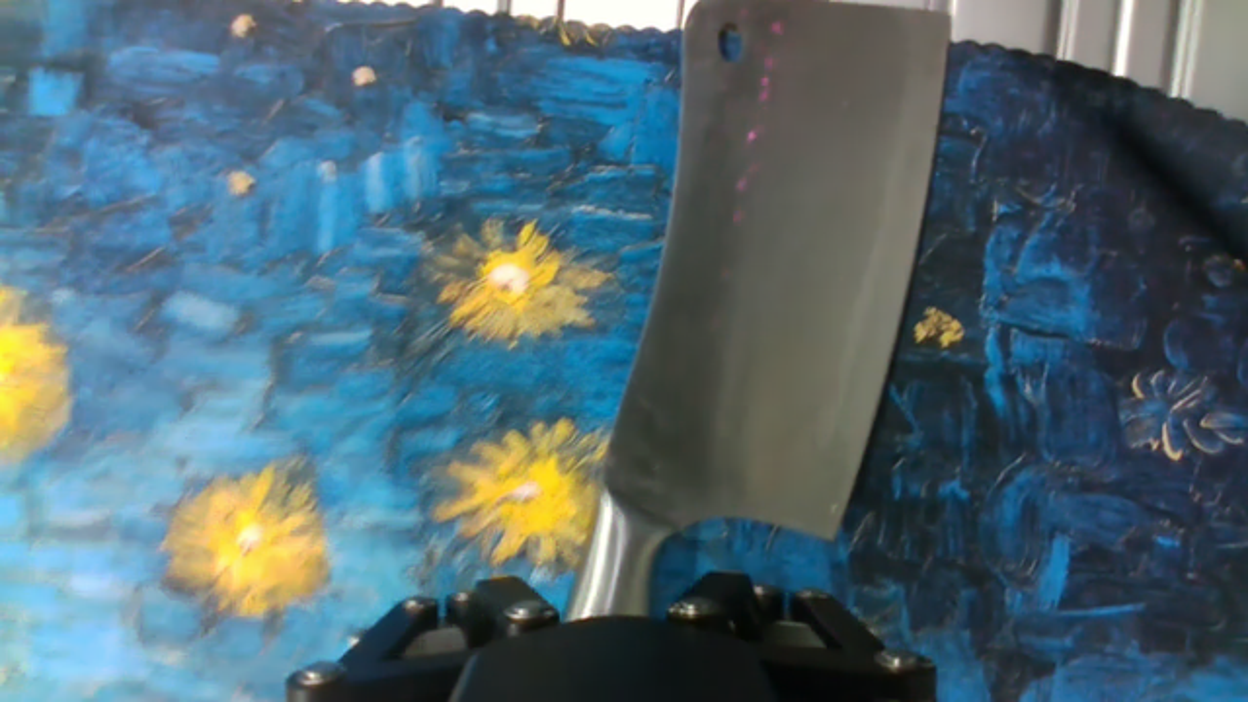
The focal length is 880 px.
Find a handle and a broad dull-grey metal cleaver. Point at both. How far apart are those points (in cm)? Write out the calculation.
Handle: pixel (630, 535), depth ≈ 28.0 cm
Broad dull-grey metal cleaver: pixel (812, 94), depth ≈ 28.4 cm
Offset in the image plane ≈ 15.3 cm
Depth offset = 28.4 − 28.0 = 0.4 cm
Distance = √(offset in the image plane² + depth offset²) = √(15.3² + 0.4²) = 15.3 cm
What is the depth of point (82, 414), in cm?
28.5
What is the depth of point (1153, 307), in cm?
29.4
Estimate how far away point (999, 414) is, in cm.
29.5
